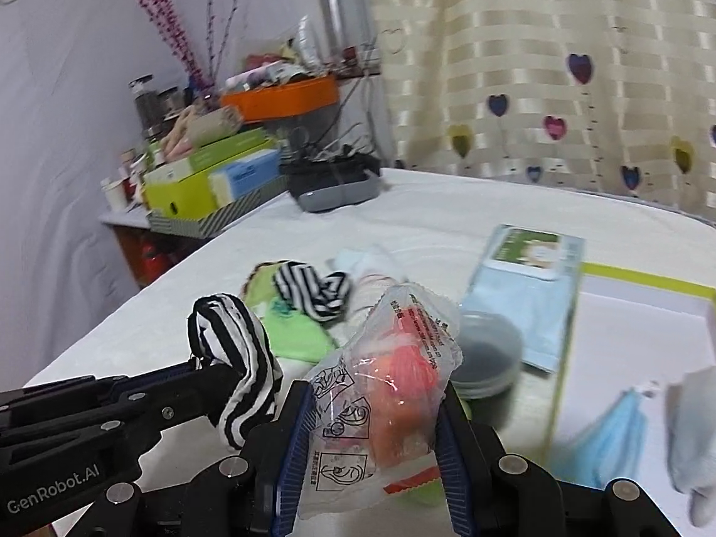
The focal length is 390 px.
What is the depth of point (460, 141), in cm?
73.1
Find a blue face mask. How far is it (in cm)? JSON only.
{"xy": [605, 453], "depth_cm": 17.7}
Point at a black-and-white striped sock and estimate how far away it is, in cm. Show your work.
Position in the image: (319, 297)
Opposite edges: (304, 313), (315, 270)
Apparent size = √((315 - 304)² + (313 - 270)²) = 44 px
Real size ≈ 4.0 cm
Distance from the camera = focal length · real size / apparent size = 390 · 4.0 / 44 = 35.5 cm
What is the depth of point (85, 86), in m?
0.812
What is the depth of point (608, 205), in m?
0.489
